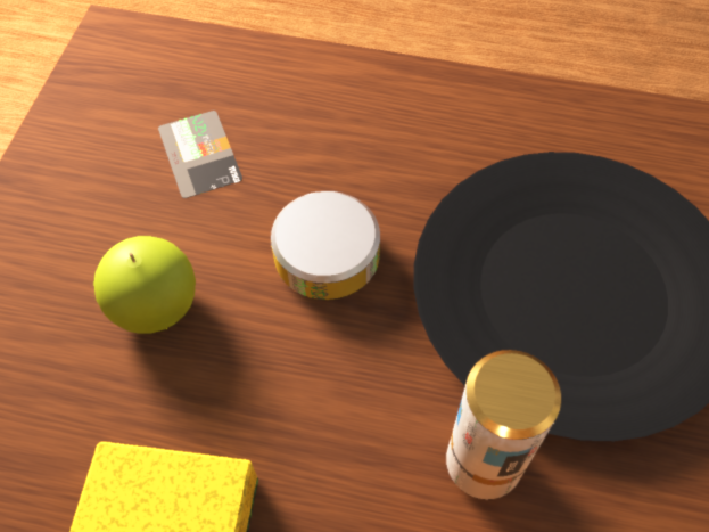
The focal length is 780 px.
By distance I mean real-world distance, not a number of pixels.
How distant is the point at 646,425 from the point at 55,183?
51.4 cm

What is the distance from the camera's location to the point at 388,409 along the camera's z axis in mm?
566

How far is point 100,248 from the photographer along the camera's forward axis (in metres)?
0.64

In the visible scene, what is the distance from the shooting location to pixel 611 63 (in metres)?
1.91

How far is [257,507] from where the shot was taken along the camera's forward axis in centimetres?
53.1

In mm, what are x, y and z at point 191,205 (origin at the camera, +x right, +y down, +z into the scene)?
(-137, -51, 662)

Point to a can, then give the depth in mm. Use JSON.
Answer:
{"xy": [501, 422], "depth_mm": 420}

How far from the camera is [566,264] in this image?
2.040 feet

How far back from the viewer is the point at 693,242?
620mm

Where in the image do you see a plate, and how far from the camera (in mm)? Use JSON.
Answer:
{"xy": [585, 289], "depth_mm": 610}

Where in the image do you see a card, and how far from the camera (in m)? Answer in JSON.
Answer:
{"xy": [199, 154], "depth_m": 0.689}

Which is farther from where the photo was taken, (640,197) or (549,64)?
(549,64)

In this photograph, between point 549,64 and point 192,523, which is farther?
point 549,64

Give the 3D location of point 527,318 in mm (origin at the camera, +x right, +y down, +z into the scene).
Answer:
(134, 40, 598)

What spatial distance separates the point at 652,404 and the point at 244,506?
29.2cm

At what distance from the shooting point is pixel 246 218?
65.4cm

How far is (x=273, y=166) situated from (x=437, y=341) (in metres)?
0.22

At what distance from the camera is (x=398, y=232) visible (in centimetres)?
64.5

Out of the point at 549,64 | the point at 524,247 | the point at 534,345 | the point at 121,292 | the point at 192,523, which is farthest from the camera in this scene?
the point at 549,64

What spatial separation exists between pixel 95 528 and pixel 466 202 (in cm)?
36.6
